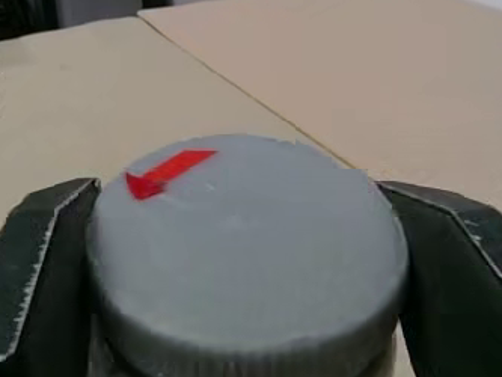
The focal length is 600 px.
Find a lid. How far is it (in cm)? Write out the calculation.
Position in the image: (244, 252)
Endpoints: (92, 267), (406, 267)
Span in pixels = 406 - 92 = 314 px
Physical span ≈ 4.2 cm
Depth = focal length × physical span / span in pixels = 600 × 4.2 / 314 = 8.0 cm
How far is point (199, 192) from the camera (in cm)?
9.1
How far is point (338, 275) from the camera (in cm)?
7.8
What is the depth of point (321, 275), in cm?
7.8
